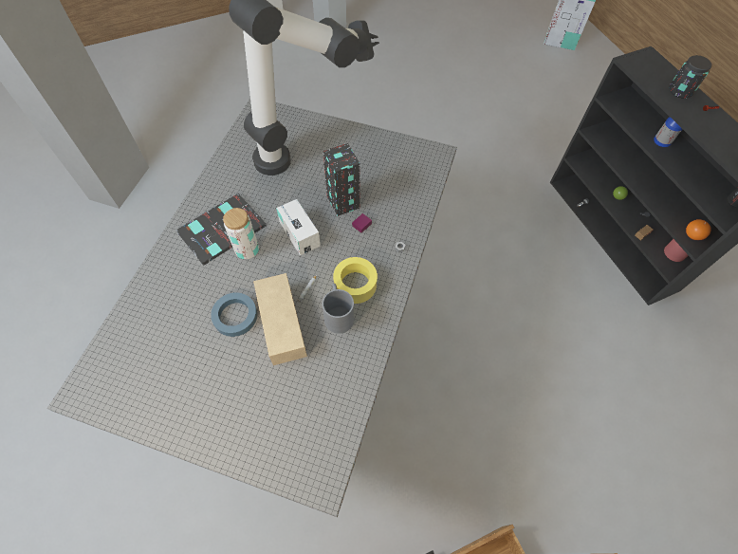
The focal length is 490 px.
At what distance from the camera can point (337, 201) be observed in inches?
54.00

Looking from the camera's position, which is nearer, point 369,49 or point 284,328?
point 284,328

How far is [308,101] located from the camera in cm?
272.7

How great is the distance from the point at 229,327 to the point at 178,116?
1.868 m

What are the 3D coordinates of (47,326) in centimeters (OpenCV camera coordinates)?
(-133.1, 20.7, 204.0)

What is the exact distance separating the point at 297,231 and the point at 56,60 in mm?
1243

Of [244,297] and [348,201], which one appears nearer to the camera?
[244,297]

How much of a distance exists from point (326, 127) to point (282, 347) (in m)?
0.793

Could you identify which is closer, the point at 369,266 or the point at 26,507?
the point at 369,266

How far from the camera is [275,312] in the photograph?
1204 millimetres

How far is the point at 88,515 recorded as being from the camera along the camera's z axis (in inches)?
66.84

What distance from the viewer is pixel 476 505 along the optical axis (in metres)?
1.737

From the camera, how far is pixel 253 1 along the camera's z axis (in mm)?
1101

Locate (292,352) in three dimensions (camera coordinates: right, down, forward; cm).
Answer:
(-18.1, 17.9, 116.9)

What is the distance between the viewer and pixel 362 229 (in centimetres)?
139.2

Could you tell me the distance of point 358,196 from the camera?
139.6 centimetres

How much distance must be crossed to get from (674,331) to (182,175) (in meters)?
2.359
